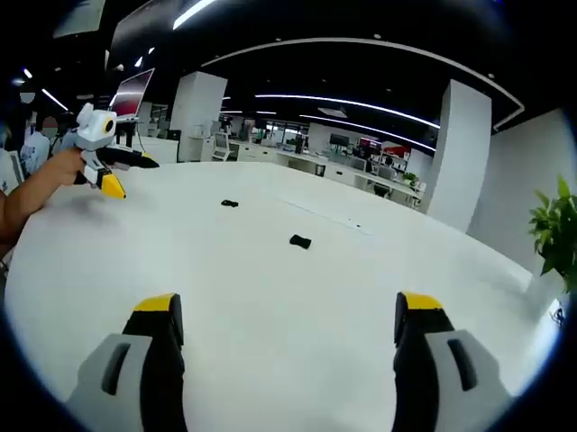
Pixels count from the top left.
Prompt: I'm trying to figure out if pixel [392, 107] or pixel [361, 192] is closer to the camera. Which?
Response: It's pixel [361, 192].

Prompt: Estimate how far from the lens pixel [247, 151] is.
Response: Depth: 9.9 feet.

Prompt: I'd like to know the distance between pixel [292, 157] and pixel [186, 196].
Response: My estimate is 8.6 feet.

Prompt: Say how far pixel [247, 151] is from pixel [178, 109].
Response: Around 9.2 feet, point to point.

